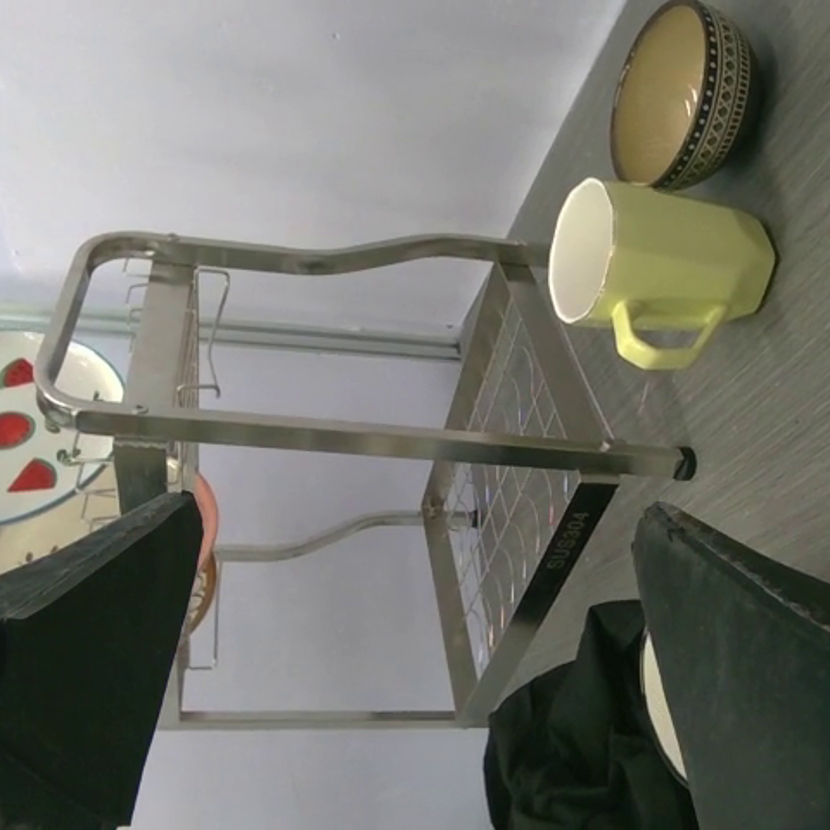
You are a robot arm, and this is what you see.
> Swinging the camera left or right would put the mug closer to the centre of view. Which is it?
right
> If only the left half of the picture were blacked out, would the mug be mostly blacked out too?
no
